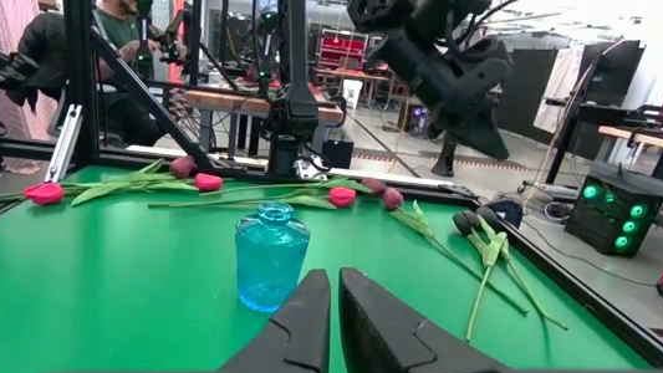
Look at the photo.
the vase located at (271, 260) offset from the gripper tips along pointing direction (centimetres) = 22.9
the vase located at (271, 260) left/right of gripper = left
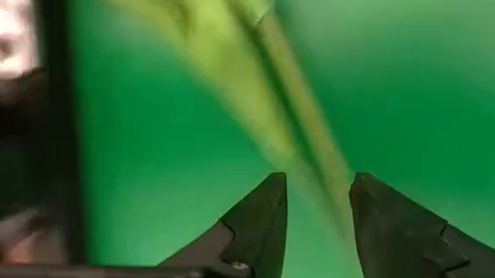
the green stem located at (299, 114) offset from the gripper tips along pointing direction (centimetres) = 3.9
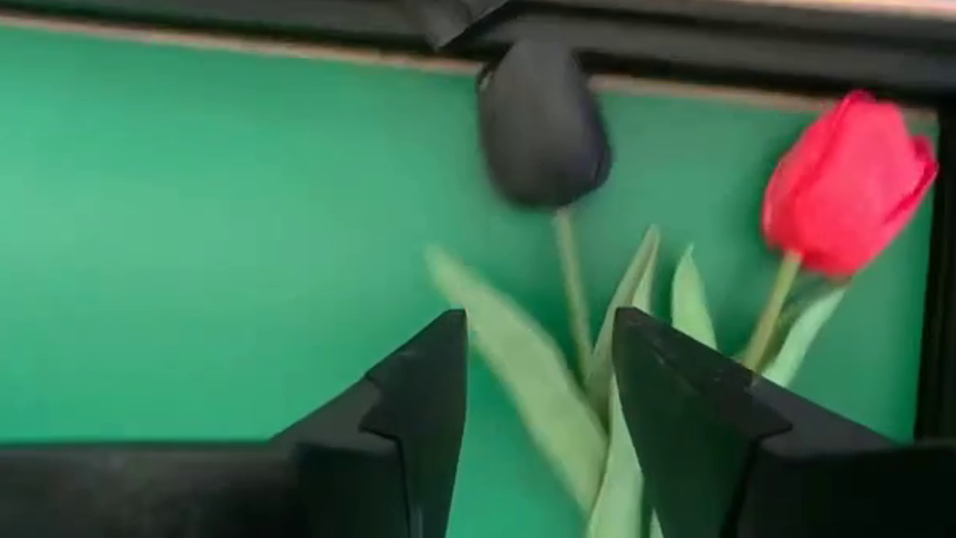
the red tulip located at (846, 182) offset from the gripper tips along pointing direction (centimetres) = 4.0
